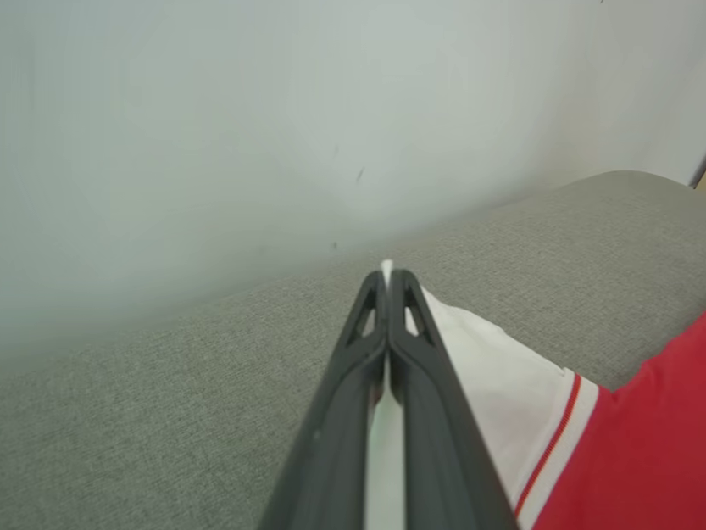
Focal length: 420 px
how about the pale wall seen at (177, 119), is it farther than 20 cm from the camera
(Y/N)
Y
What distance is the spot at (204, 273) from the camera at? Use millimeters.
426 mm
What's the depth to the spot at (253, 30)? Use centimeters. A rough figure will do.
33 cm
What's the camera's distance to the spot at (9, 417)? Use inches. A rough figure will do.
8 in
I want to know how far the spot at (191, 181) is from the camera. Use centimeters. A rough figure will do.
37 cm
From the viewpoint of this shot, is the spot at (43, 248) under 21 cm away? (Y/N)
N
